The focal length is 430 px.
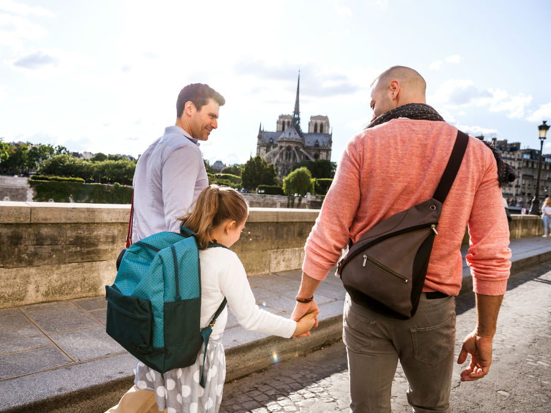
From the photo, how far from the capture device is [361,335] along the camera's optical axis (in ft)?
5.23

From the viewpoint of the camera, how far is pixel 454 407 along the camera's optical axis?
3070 mm

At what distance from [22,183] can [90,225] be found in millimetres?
42554

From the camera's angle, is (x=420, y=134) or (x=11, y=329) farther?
(x=11, y=329)

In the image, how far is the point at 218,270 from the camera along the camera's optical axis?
5.61 feet

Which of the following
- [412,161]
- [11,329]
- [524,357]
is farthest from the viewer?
[524,357]

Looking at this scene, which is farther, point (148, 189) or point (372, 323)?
point (148, 189)

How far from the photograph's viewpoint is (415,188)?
154 cm

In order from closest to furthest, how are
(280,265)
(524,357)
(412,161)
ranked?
(412,161) → (524,357) → (280,265)

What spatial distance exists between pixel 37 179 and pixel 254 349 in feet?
162

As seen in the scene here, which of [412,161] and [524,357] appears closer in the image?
[412,161]

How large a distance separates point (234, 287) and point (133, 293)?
389 mm

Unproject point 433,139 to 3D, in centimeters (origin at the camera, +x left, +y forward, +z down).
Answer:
(-57, 154, -24)

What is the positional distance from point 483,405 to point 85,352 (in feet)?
9.69

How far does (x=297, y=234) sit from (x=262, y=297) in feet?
7.19

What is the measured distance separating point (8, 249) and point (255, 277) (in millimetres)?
3273

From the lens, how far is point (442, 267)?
1.56 meters

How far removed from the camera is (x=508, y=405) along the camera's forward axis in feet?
10.3

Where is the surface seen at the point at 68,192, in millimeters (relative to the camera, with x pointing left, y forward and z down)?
(20188, 41594, -1372)

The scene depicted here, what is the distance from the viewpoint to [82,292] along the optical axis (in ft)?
15.3

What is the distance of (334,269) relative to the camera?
779 centimetres

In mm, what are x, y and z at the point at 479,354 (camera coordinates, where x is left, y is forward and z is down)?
(-813, 1706, 592)

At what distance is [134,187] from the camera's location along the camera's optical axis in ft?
8.54
